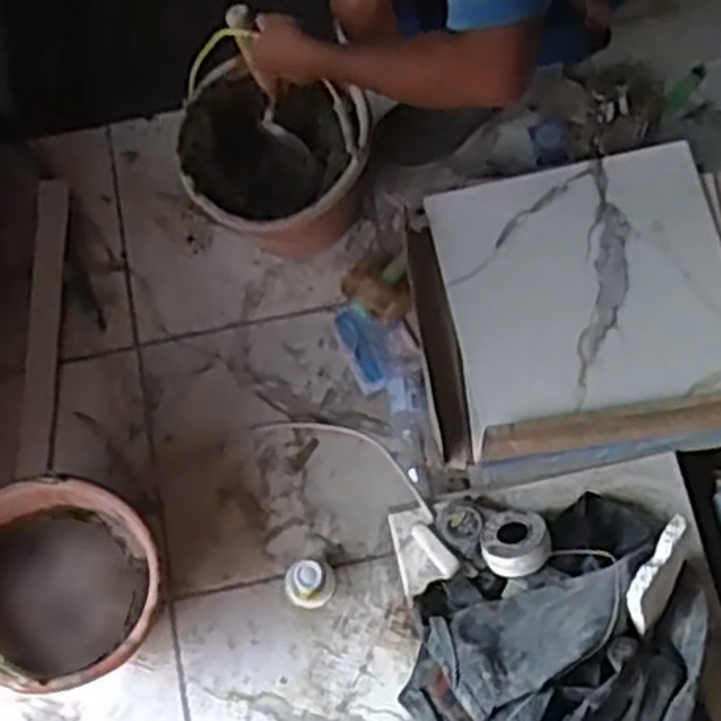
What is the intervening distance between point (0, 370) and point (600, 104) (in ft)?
3.352

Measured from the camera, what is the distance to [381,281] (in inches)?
60.06

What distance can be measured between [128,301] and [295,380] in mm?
308

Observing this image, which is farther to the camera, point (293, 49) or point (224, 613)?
point (224, 613)

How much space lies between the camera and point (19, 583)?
131.4 centimetres

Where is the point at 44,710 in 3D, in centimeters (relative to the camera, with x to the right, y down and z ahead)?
(-45.7, 50.8, 141.1)

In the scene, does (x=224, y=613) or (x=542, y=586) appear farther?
(x=224, y=613)

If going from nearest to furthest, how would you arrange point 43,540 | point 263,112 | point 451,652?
point 451,652 → point 43,540 → point 263,112

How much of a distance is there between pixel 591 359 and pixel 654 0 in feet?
2.629

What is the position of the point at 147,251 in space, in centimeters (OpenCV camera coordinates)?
(-34.0, -17.1, 164.7)

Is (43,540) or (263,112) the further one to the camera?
(263,112)

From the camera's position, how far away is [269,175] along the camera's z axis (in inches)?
58.77

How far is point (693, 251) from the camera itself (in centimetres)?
141.1

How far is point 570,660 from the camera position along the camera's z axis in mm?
1089

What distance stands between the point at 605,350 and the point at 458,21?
493mm

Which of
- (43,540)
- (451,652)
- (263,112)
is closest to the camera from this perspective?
(451,652)

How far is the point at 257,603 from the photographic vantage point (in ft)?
4.687

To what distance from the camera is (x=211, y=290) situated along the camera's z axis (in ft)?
5.266

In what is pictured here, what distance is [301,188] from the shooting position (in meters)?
1.484

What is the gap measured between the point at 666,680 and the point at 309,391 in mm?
683

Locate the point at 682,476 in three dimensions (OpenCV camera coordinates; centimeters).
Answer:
(44.4, 15.8, 131.9)

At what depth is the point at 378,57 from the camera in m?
1.186

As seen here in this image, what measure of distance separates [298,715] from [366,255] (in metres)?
0.712
